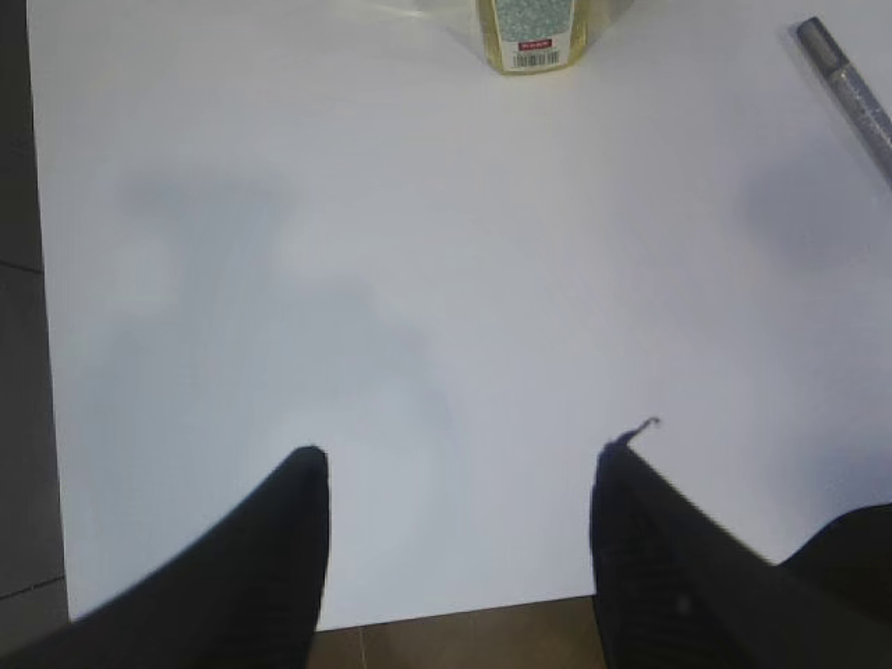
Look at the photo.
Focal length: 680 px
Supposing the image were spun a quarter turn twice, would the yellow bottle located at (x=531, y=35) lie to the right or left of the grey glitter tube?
right

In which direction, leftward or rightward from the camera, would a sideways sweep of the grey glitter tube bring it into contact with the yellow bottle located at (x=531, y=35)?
leftward

